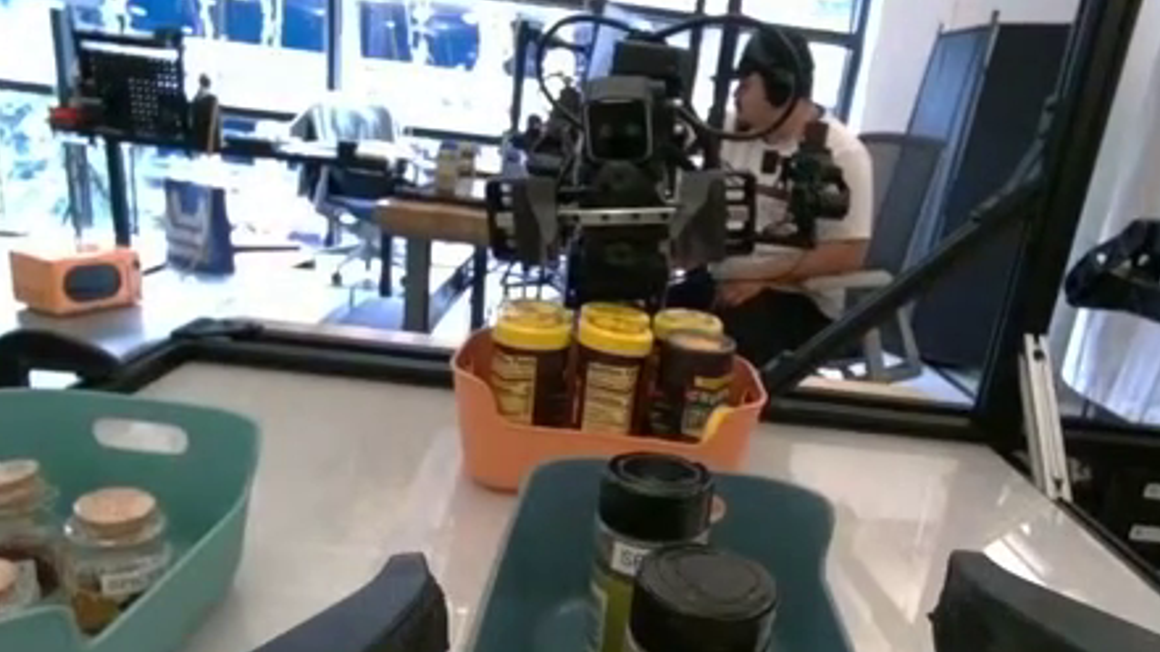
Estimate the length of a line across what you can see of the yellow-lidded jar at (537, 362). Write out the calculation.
Actual span ≈ 5.1 cm
Edges: (493, 361), (566, 363)
Span in pixels = √((566 - 493)² + (363 - 361)²) = 73 px
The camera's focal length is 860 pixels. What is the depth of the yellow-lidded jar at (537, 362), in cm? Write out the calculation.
Distance from the camera = focal length × actual span / span in pixels = 860 × 5.1 / 73 = 60.1 cm
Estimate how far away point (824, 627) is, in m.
0.355
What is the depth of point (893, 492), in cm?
64.8
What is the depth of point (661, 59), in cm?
55.4
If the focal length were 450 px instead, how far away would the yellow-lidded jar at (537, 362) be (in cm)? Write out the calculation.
Distance from the camera = focal length × actual span / span in pixels = 450 × 5.1 / 73 = 31.4 cm
